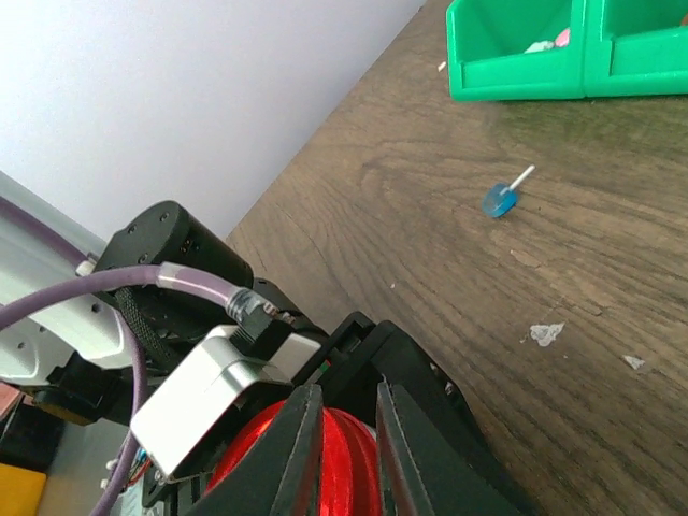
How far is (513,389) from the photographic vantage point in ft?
0.677

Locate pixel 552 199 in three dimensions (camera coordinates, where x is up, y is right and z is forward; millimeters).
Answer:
(36, 128, 253)

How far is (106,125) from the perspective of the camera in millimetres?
583

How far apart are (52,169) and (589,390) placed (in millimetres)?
679

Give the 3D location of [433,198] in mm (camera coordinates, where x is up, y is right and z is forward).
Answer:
(48, 74, 336)

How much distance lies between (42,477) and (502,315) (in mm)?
722

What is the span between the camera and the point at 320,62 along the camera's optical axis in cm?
64.7

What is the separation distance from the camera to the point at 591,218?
0.745ft

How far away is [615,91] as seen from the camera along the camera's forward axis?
228mm

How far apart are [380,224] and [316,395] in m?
0.291

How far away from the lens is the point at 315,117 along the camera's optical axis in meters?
0.677

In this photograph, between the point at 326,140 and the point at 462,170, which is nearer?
the point at 462,170

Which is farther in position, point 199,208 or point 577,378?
point 199,208

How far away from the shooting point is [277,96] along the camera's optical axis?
64.5 cm

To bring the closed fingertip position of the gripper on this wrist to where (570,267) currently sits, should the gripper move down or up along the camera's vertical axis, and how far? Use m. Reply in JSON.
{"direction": "up", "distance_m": 0.030}

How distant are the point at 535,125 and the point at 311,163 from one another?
0.327 meters

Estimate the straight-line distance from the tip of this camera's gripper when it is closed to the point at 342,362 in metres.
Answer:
0.089

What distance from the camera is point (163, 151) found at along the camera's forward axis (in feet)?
2.040

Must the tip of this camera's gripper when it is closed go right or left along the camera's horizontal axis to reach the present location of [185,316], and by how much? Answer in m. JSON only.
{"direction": "left", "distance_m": 0.080}

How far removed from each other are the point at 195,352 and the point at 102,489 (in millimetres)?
464

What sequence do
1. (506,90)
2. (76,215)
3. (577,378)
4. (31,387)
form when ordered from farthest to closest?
(76,215) → (31,387) → (506,90) → (577,378)

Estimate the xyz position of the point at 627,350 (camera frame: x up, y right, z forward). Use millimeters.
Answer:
(-40, 124, 180)

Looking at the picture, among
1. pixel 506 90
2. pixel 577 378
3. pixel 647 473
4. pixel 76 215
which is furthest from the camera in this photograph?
pixel 76 215

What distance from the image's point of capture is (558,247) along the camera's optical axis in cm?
23.2

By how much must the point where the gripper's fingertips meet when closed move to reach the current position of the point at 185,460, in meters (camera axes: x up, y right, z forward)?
(-0.027, -0.049, 0.031)

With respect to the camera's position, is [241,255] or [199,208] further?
[199,208]

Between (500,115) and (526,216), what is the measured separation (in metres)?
0.116
